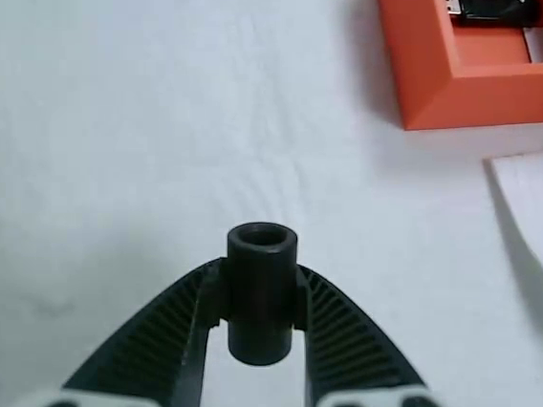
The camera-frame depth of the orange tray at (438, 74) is 193 millimetres.
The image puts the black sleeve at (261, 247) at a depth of 120 millimetres.
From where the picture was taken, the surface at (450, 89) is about 190 millimetres away.
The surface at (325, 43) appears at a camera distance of 236 millimetres.
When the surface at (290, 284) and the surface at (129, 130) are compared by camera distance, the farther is the surface at (129, 130).
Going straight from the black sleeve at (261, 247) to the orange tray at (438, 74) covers 127 millimetres.
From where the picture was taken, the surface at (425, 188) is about 216 millimetres away.
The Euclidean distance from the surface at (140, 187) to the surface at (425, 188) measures 140 millimetres.
